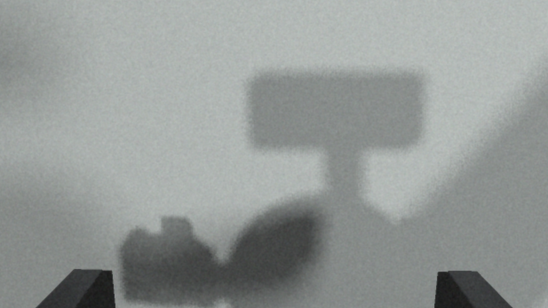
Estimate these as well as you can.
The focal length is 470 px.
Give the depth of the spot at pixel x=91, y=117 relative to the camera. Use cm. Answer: around 17.3 cm
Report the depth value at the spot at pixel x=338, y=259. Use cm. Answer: around 18.9 cm
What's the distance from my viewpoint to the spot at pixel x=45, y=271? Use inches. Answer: around 7.5 in
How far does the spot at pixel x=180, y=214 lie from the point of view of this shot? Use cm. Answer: around 18.3 cm
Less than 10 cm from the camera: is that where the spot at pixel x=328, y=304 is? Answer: no
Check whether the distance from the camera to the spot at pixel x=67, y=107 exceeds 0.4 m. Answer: no
